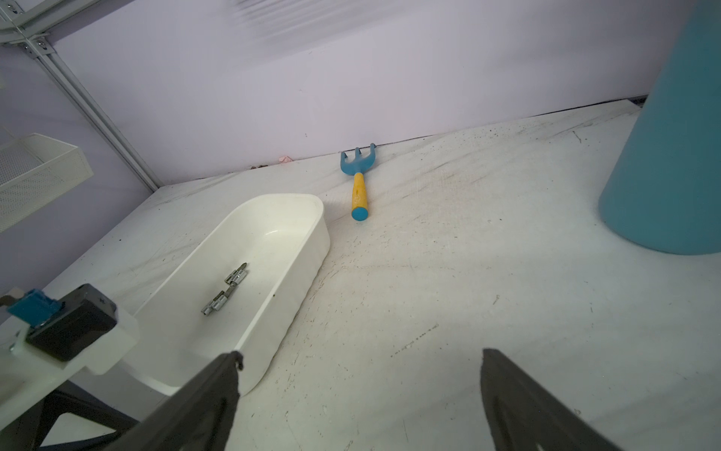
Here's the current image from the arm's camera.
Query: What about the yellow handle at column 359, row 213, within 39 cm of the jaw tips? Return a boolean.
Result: true
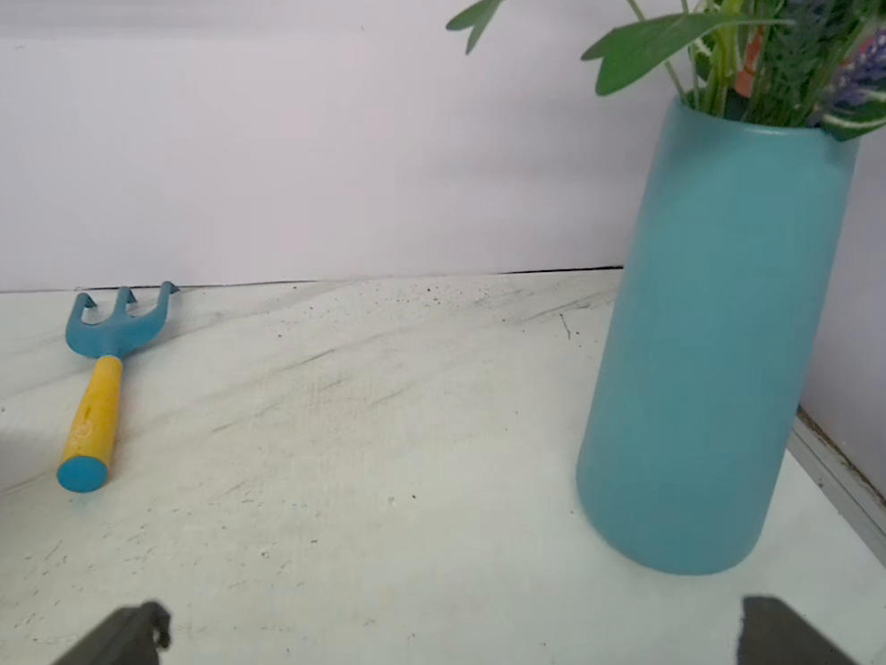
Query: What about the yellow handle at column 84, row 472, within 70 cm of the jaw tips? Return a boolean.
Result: true
